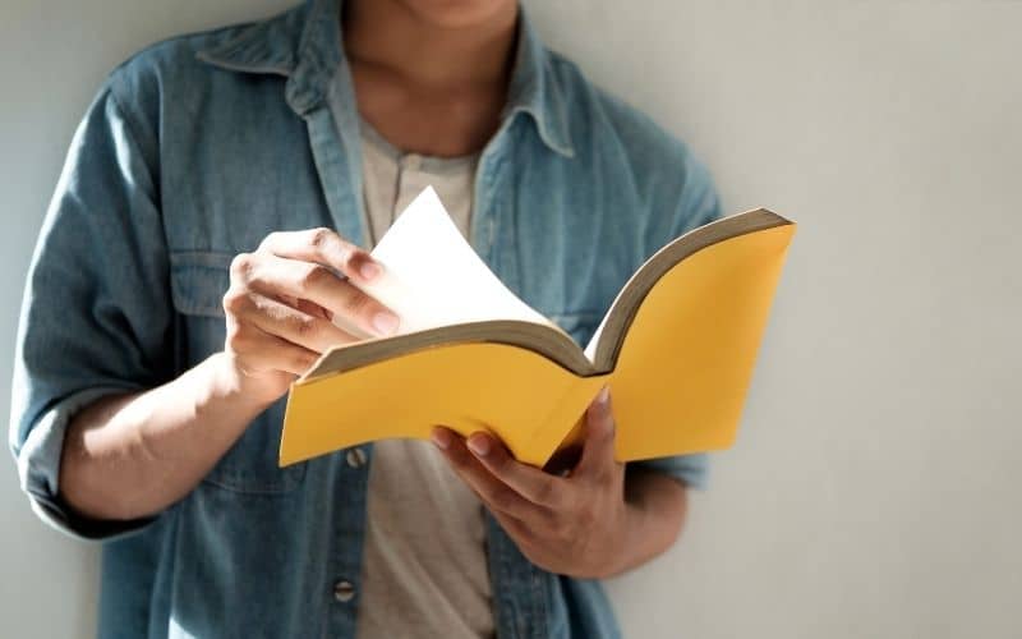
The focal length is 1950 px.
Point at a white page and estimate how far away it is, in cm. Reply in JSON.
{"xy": [438, 274], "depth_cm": 105.5}
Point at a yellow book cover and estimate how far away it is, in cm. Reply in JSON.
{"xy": [541, 364], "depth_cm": 101.8}
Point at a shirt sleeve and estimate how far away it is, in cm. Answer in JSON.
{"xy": [90, 303], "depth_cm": 122.7}
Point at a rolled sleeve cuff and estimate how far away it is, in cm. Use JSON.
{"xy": [49, 472], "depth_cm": 119.8}
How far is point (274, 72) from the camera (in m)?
1.27
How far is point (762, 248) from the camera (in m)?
1.11
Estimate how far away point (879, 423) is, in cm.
146.6
